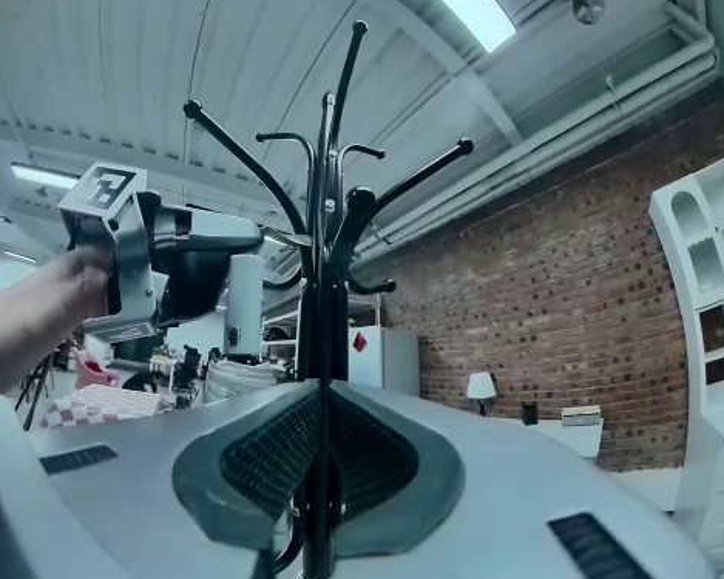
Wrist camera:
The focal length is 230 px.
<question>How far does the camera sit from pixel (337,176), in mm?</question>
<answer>Around 299 mm.</answer>
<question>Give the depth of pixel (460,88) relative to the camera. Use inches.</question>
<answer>Estimated at 48.6 in.</answer>
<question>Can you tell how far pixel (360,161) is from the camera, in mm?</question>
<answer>I'd estimate 1931 mm.</answer>
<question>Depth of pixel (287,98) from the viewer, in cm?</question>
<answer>It's 125.5 cm away.</answer>
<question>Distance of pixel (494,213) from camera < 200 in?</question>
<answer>Yes</answer>
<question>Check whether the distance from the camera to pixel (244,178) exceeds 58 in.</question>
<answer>Yes</answer>
